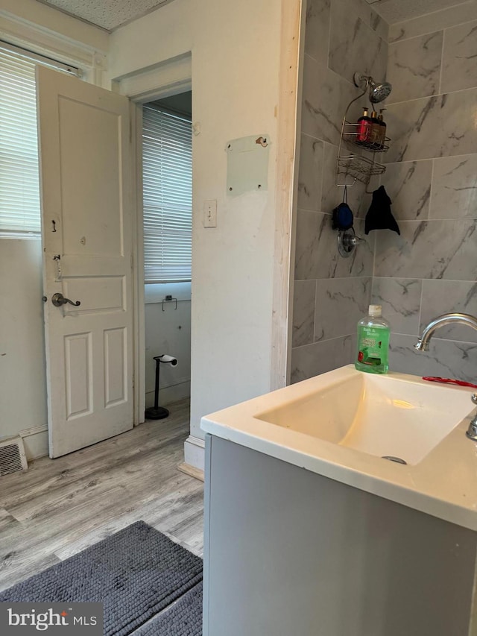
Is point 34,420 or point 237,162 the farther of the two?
point 34,420

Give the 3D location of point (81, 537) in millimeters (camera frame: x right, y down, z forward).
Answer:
(-662, 924, 1828)

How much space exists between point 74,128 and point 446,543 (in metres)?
2.56

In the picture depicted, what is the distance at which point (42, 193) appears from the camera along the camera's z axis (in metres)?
2.31

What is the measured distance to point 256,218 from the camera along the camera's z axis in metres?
2.03

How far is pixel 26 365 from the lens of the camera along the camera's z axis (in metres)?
2.46

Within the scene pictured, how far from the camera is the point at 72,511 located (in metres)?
2.01

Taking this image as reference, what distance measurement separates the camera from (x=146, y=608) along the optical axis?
57.7 inches

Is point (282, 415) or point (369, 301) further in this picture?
point (369, 301)

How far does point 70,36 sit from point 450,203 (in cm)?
229

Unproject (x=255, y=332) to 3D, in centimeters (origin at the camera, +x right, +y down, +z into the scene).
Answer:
(8, 7, 209)

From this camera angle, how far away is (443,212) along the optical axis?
2.22 metres

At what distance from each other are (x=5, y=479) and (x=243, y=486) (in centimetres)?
193

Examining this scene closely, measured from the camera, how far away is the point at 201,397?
2355 mm

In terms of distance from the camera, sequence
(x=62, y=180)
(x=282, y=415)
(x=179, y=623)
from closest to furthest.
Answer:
(x=282, y=415) → (x=179, y=623) → (x=62, y=180)

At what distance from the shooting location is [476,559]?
1.99 ft

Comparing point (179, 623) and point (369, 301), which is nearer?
point (179, 623)

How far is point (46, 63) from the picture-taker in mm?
2482

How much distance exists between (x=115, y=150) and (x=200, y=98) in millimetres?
727

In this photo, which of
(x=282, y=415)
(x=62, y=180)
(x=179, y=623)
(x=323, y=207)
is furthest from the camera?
(x=62, y=180)

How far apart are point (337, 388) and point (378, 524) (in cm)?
55

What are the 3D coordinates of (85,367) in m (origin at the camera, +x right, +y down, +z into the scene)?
(-0.92, 0.30, 2.61)

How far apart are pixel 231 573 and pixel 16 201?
2.23 metres
